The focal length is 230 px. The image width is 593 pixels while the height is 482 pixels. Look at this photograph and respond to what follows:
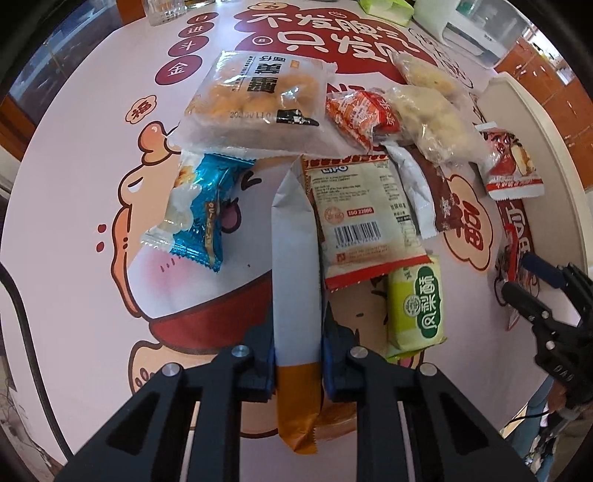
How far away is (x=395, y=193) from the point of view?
0.418 feet

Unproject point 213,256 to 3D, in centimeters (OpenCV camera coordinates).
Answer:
(-4.2, 0.2, 11.2)

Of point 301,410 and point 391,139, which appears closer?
point 301,410

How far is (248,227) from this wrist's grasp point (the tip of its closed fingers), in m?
0.057

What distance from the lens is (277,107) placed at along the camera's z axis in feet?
0.353

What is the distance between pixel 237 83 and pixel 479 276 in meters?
0.234

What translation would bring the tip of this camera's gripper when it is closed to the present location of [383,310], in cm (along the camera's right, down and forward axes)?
(5.7, 0.3, 0.4)

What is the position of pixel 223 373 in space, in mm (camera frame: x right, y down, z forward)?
(-23, 40, 64)

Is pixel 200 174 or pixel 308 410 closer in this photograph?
pixel 308 410

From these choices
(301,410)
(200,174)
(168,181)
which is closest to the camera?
(301,410)

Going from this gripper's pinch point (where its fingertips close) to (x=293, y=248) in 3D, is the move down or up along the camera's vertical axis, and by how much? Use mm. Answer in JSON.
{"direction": "up", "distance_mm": 36}

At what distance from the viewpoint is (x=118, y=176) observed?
133 mm

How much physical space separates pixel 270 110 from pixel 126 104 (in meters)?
0.182

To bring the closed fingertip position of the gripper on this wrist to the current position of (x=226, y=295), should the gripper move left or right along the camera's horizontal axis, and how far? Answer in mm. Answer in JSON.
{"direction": "left", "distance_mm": 40}

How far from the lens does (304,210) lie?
0.087 m

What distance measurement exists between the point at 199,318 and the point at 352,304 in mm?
92

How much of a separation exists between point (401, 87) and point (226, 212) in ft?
0.574

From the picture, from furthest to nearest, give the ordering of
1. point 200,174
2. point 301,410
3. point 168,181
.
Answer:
point 168,181 → point 200,174 → point 301,410

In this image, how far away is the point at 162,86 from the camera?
0.510 feet

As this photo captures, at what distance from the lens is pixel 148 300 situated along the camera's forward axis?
4.72 inches

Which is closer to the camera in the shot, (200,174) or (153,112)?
(200,174)

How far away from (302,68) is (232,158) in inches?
3.32

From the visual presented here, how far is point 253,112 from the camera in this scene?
107 mm

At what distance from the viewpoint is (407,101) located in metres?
0.135

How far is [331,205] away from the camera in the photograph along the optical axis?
126mm

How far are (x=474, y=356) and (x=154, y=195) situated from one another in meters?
0.283

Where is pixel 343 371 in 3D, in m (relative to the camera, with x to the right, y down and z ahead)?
(0.017, 0.042, 0.071)
